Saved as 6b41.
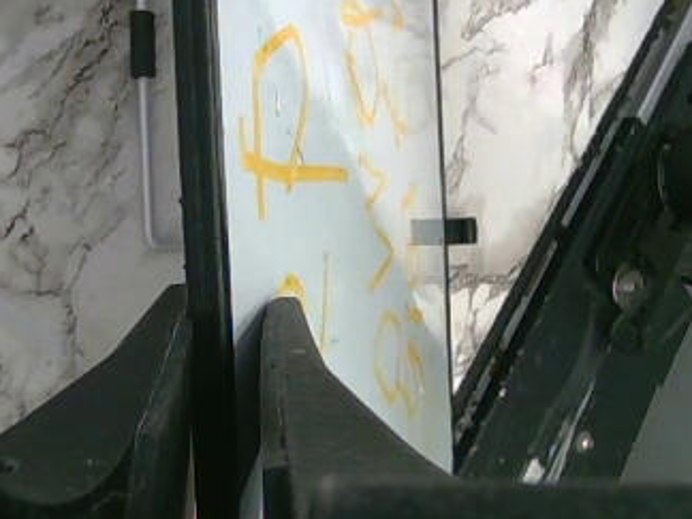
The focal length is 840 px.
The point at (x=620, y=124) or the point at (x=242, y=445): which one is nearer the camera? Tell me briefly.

The point at (x=242, y=445), I think.

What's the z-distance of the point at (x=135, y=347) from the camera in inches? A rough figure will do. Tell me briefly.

It's about 4 inches away.

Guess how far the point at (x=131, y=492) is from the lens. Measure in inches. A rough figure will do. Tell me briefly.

Somewhere near 3 inches.

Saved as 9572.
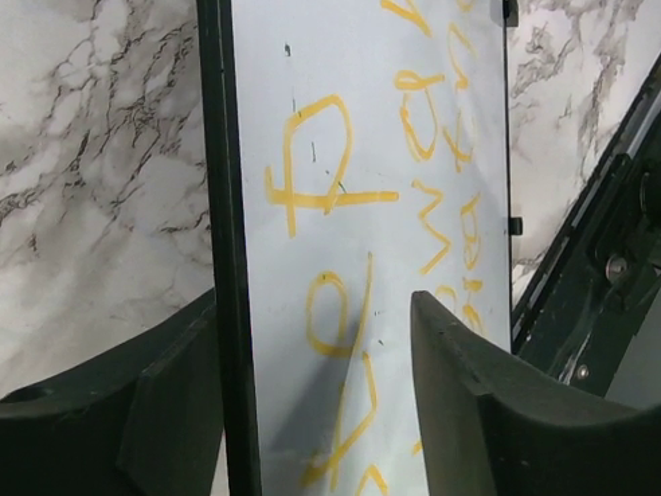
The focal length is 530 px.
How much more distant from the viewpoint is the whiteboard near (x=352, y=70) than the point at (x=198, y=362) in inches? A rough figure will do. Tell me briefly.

It's 2 inches deeper.

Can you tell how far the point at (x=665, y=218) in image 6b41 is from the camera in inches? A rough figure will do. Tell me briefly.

Around 22 inches.

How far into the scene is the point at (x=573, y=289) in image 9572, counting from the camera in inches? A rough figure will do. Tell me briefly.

Looks like 18 inches.

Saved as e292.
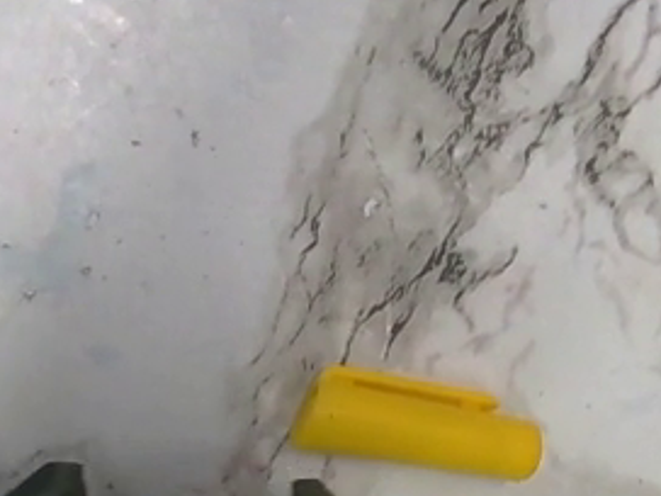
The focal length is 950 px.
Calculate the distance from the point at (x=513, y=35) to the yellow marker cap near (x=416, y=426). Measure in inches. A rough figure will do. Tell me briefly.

~3 inches

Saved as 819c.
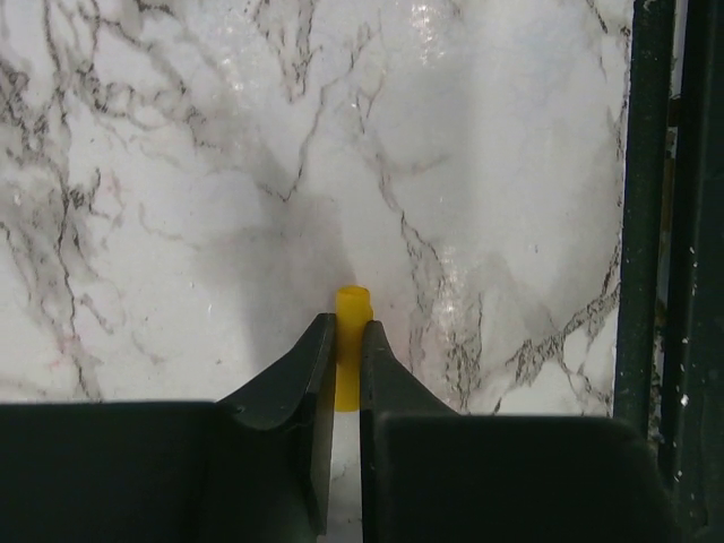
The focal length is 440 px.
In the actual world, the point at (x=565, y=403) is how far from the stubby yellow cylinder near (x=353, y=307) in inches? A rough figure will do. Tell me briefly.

Around 4 inches, point to point.

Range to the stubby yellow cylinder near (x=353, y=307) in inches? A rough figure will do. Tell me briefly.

About 6 inches from the camera.

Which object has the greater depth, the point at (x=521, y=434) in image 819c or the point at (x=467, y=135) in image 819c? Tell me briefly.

The point at (x=467, y=135) in image 819c is more distant.

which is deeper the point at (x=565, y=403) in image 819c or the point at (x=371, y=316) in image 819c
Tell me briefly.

The point at (x=565, y=403) in image 819c is the more distant one.

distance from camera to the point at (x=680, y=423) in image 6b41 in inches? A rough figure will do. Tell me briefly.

Somewhere near 23 inches.

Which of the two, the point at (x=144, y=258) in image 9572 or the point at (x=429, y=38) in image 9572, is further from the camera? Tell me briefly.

I'd go with the point at (x=144, y=258) in image 9572.

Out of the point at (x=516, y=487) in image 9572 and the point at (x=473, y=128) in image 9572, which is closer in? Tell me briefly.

The closer one is the point at (x=516, y=487) in image 9572.

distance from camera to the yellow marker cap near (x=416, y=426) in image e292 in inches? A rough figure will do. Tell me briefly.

I'd say 6 inches.

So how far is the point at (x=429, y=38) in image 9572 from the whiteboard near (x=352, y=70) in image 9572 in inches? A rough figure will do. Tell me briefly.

The distance is about 3 inches.

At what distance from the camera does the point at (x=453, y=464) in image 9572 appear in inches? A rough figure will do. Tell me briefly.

It's about 4 inches away.

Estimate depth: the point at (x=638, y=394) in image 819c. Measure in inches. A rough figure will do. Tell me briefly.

Around 7 inches.

